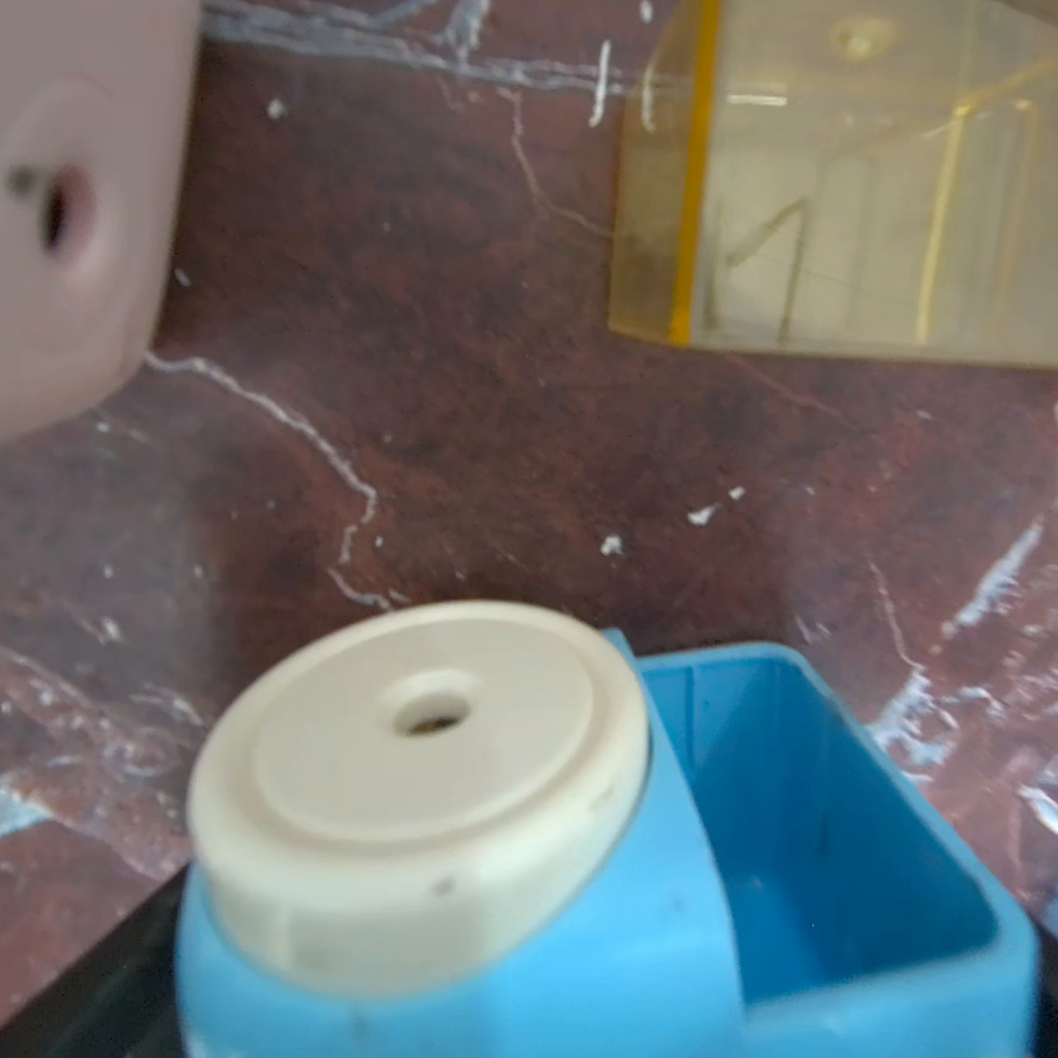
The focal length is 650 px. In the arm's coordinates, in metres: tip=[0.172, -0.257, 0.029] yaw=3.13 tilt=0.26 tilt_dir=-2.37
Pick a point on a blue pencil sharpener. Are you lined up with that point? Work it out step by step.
Blue pencil sharpener: pixel (550, 850)
Going straight down, the gripper lands at: (553, 766)
Gap right in the image ~ -0.007 m
Gap up in the image ~ 0.031 m (as if seen from straight overhead; perspective puts the point's pixel below the landing spot)
Image right, in the arm's axes = (cos(yaw), sin(yaw)) = (cos(3.13), sin(3.13)) = (-1.000, 0.012)
Image up, in the arm's axes = (-sin(yaw), cos(yaw)) = (-0.012, -1.000)
Move = gap right * image right + gap up * image up = -0.007 * (-1.000, 0.012) + 0.031 * (-0.012, -1.000) = (0.007, -0.031) m
Goal = tip + move = (0.172, -0.257) + (0.007, -0.031) = (0.179, -0.288) m
Length of the move = sqrt(0.007**2 + (-0.031)**2) = 0.032 m
Lined up (within 0.02 m)? 0.032 >= 0.02, so no
